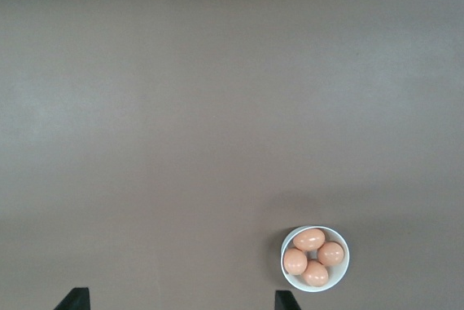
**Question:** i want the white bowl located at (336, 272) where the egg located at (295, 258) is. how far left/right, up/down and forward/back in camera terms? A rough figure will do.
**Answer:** Left by 8 cm, up by 3 cm, back by 1 cm.

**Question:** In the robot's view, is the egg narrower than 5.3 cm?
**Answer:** Yes.

